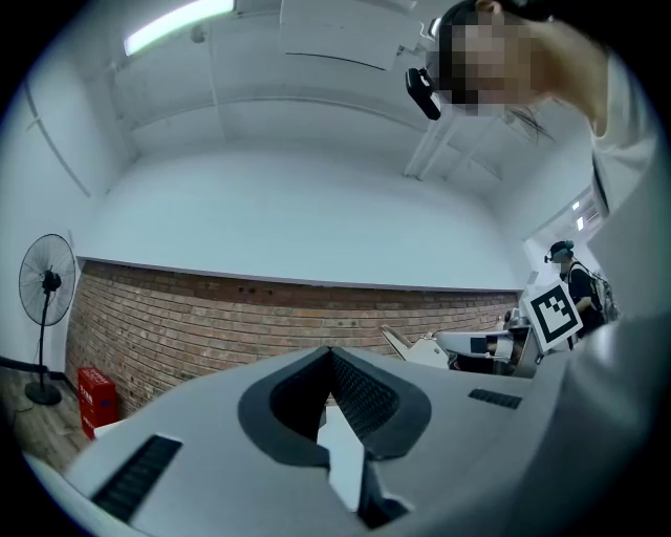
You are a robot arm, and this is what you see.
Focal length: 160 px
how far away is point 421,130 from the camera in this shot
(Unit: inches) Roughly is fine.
about 57 in
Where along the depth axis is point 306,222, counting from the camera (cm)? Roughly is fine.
about 109 cm
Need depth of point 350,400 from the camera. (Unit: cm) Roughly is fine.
about 8 cm
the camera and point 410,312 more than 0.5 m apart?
yes
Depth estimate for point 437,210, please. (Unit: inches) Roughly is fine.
about 61 in
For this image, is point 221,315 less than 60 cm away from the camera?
no
